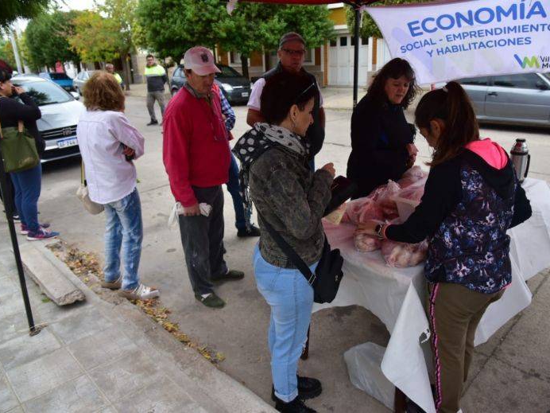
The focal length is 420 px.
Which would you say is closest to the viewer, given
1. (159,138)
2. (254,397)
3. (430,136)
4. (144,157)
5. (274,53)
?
(430,136)

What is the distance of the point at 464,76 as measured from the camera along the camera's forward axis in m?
2.55

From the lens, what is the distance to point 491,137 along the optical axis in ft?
28.8

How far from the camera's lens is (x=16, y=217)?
525 cm

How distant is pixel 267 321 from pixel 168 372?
36.0 inches

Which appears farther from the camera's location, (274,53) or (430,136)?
(274,53)

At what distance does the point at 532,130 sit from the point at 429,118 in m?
9.42

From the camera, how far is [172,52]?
56.0 ft

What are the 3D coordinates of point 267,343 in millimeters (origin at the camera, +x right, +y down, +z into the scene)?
(-53, 980, 2983)

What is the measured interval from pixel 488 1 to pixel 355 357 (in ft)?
7.33

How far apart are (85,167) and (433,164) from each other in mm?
2558

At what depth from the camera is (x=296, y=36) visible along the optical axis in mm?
3637

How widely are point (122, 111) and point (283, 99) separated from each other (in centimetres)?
190

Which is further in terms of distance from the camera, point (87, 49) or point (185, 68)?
point (87, 49)

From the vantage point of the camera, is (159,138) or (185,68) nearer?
(185,68)

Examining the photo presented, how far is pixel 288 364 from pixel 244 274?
180 cm

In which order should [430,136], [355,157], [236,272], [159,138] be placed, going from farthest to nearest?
[159,138] > [236,272] > [355,157] > [430,136]

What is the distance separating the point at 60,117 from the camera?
755 cm

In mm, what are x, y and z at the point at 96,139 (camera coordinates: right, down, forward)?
(-1263, -473, 2990)

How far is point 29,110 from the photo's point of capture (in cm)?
433

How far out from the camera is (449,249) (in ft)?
5.76

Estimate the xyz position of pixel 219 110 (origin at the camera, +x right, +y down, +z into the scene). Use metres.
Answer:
(-0.44, -0.76, 3.32)

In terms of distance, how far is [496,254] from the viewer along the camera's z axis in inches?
69.6
